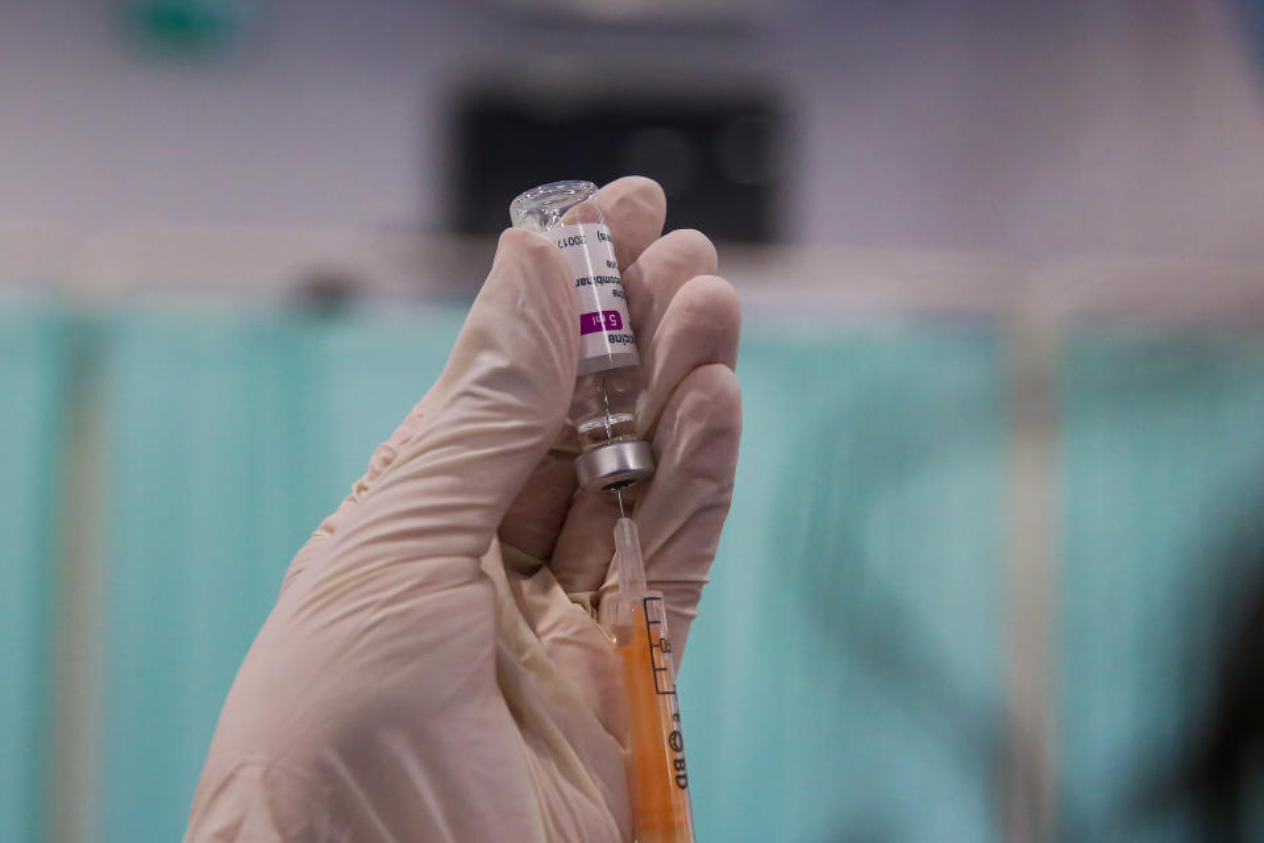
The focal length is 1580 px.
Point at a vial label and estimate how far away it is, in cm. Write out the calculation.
Pixel: (598, 297)
Endpoints: (581, 223), (614, 368)
Size in pixels = √((614 - 581)² + (368 - 223)²) = 149 px
True size ≈ 2.9 cm
Depth = focal length · true size / size in pixels = 1580 · 2.9 / 149 = 30.8 cm
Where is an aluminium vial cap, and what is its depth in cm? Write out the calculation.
Pixel: (615, 465)
Endpoints: (576, 474), (653, 457)
Size in pixels = √((653 - 576)² + (474 - 457)²) = 79 px
True size ≈ 1.5 cm
Depth = focal length · true size / size in pixels = 1580 · 1.5 / 79 = 30.0 cm
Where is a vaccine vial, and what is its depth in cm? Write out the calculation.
Pixel: (597, 333)
Endpoints: (565, 183), (626, 486)
Size in pixels = √((626 - 565)² + (486 - 183)²) = 309 px
True size ≈ 6.0 cm
Depth = focal length · true size / size in pixels = 1580 · 6.0 / 309 = 30.7 cm
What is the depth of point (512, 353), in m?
0.297
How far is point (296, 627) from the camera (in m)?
0.286
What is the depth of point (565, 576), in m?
0.327
